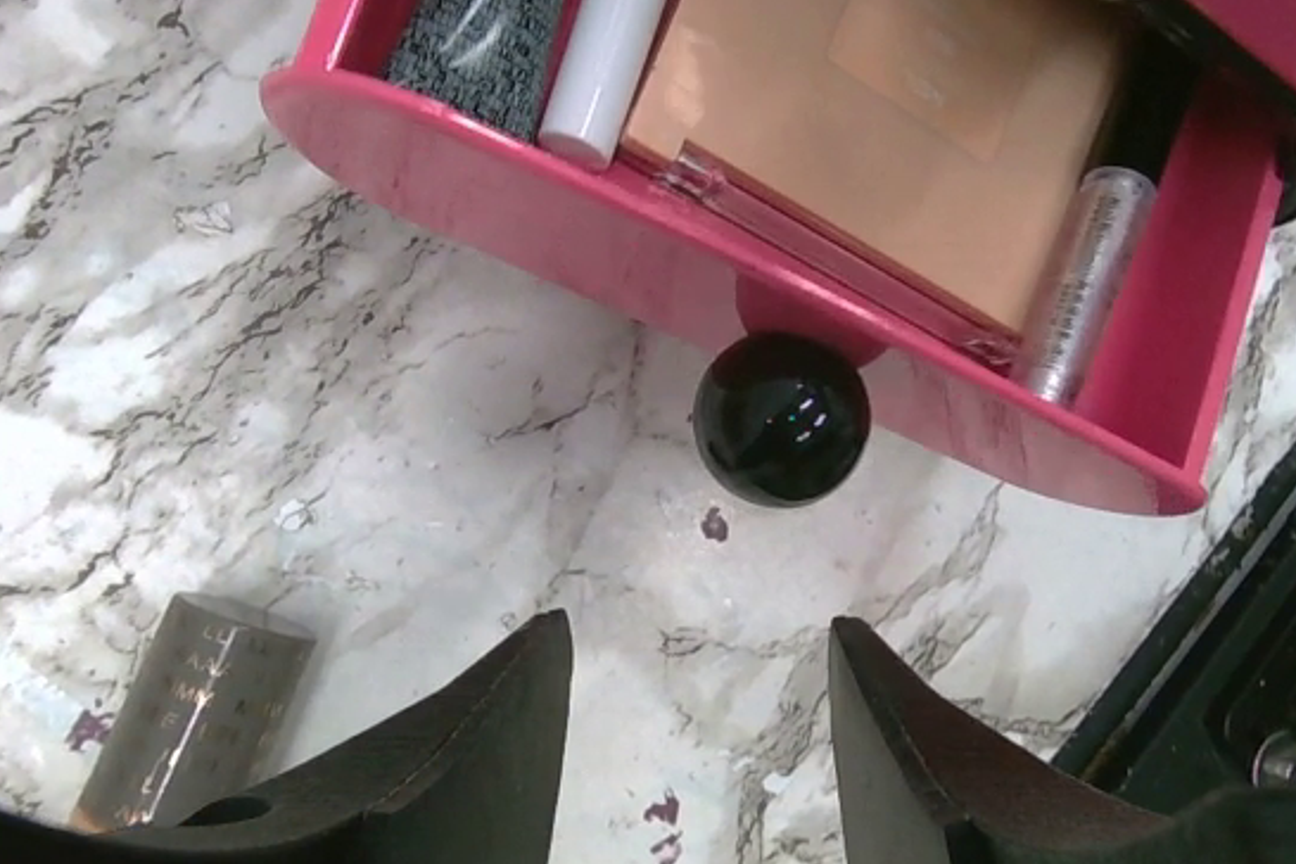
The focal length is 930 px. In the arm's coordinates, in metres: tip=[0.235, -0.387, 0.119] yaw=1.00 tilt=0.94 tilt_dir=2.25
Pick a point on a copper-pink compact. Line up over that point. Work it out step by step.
Copper-pink compact: pixel (891, 115)
Going straight down, the gripper lands at: (560, 593)
Offset right in the image ≈ 0.044 m
Offset up in the image ≈ 0.096 m
Image right, in the arm's axes = (cos(yaw), sin(yaw)) = (cos(1.00), sin(1.00)) = (0.540, 0.841)
Image up, in the arm's axes = (-sin(yaw), cos(yaw)) = (-0.841, 0.540)
Move = offset right × image right + offset up × image up = 0.044 × (0.540, 0.841) + 0.096 × (-0.841, 0.540) = (-0.057, 0.089) m
Target = tip + move = (0.235, -0.387) + (-0.057, 0.089) = (0.178, -0.298) m
Distance to move = √((-0.057)² + 0.089²) = 0.106 m
Lined up before the move (within 0.02 m)? 0.106 ≥ 0.02, so no
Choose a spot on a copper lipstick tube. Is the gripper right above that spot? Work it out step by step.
Copper lipstick tube: pixel (193, 701)
Going straight down, the gripper lands at: (560, 593)
Offset right in the image ≈ -0.080 m
Offset up in the image ≈ -0.017 m
Image right, in the arm's axes = (cos(yaw), sin(yaw)) = (cos(1.00), sin(1.00)) = (0.540, 0.841)
Image up, in the arm's axes = (-sin(yaw), cos(yaw)) = (-0.841, 0.540)
Move = offset right × image right + offset up × image up = -0.080 × (0.540, 0.841) + (-0.017) × (-0.841, 0.540) = (-0.029, -0.076) m
Target = tip + move = (0.235, -0.387) + (-0.029, -0.076) = (0.206, -0.463) m
Distance to move = √((-0.029)² + (-0.076)²) = 0.081 m
Lined up (within 0.02 m)? 0.081 ≥ 0.02, so no
